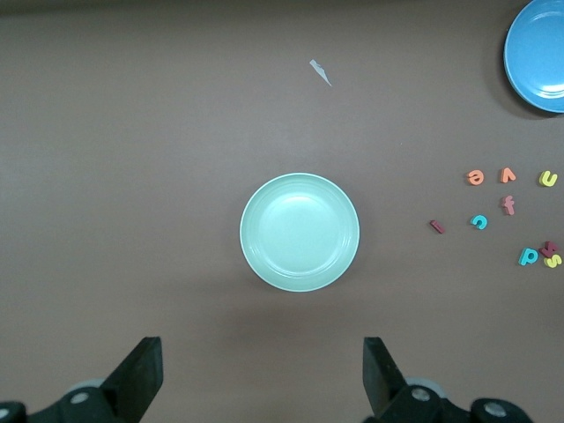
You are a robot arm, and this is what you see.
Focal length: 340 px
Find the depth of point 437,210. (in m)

about 0.590 metres

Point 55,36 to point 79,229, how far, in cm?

about 32.6 centimetres

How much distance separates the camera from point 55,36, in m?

about 0.568 metres

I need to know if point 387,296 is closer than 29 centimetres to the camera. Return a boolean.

false

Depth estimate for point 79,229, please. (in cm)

about 58.6 centimetres

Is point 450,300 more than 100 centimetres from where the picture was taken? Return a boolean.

false

